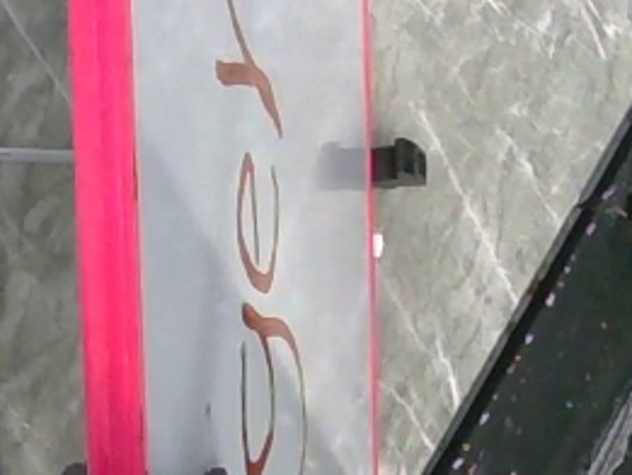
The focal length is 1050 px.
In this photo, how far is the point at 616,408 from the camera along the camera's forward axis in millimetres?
481

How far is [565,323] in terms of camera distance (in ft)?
1.55

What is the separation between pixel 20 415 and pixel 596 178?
0.923 feet

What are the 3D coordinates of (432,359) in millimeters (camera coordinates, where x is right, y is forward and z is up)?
(47, 438, -51)

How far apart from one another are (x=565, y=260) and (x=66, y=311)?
0.744ft

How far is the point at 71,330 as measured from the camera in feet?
1.20

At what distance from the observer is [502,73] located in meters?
0.47

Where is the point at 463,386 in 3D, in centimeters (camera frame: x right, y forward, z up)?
(6.1, 44.5, -6.3)

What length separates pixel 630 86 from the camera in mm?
501

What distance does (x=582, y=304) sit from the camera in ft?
1.56

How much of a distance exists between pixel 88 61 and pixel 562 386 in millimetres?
380

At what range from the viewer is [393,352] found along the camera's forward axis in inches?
16.88

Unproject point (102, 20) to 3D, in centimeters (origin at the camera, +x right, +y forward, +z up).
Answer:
(-2.5, 12.5, 2.5)

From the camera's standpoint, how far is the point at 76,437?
36.3 cm

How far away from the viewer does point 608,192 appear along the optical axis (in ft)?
1.60
